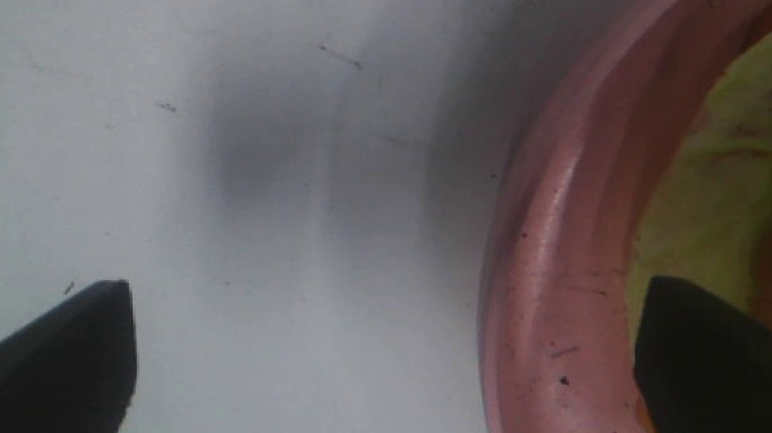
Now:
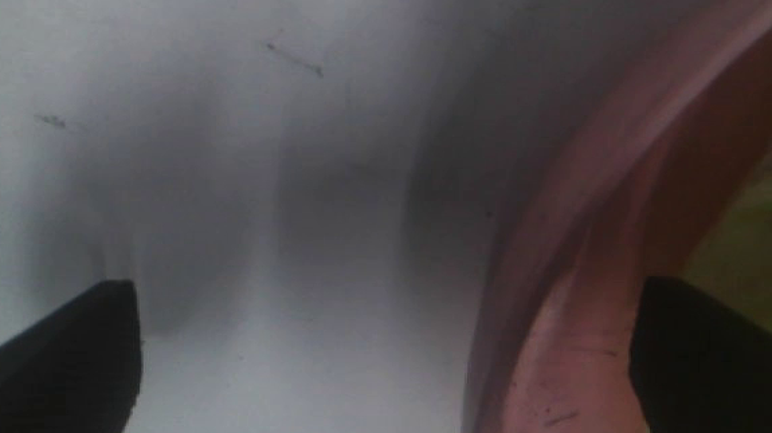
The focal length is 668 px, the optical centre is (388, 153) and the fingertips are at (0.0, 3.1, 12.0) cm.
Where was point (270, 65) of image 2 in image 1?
[322, 61]
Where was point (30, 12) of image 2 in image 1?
[154, 28]
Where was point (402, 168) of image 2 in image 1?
[423, 140]
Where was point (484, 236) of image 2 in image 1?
[489, 191]
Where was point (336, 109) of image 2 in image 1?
[371, 93]
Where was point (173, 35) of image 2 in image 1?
[254, 41]
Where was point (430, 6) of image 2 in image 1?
[438, 13]
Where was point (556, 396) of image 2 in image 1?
[559, 330]
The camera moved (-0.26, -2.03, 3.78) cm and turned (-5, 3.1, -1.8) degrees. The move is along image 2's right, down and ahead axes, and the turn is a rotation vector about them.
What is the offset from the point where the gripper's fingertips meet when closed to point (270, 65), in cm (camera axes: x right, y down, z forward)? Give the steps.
In image 1: (322, 61)
Lens distortion: small
With the camera's turn undone = (322, 61) rotated by (5, -3.1, 1.8) degrees = (288, -3)
Disparity in y = -3 - 65 = -68 px
Pixels from centre = -3 - 153 = -156 px
Depth = (focal length * move down - pixels from centre * move ahead) / disparity = (668 * (-2.03) - (-156) * 3.78) / (-68) = (-1356.04 - (-589.68)) / (-68) = -766.36 / (-68) = 11.3 cm
Right of the camera = (x - centre x) * depth / focal length = (270 - 388) * 11.3 / 668 = -2.0 cm
Down from the camera = (y - centre y) * depth / focal length = (65 - 153) * 11.3 / 668 = -1.5 cm
Offset = (right, down, depth) - fingertips = (-2.0, -1.5, 11.3) - (0.0, 3.1, 12.0) = (-2.0, -4.6, -0.7) cm
Is that point where the fingertips would close? no
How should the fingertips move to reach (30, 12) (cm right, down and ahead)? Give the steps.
In image 1: (154, 28)
Lens distortion: small
With the camera's turn undone = (154, 28) rotated by (5, -3.1, 1.8) degrees = (112, -45)
Disparity in x = 112 - 30 = 82 px
Pixels from centre = 112 - 388 = -276 px
Depth = (focal length * move right - pixels from centre * move ahead) / disparity = (668 * (-0.26) - (-276) * 3.78) / 82 = (-173.68 - (-1043.28)) / 82 = 869.6 / 82 = 10.6 cm
Right of the camera = (x - centre x) * depth / focal length = (30 - 388) * 10.6 / 668 = -5.7 cm
Down from the camera = (y - centre y) * depth / focal length = (12 - 153) * 10.6 / 668 = -2.2 cm
Offset = (right, down, depth) - fingertips = (-5.7, -2.2, 10.6) - (0.0, 3.1, 12.0) = (-5.7, -5.3, -1.4) cm
Is that point where the fingertips would close? no
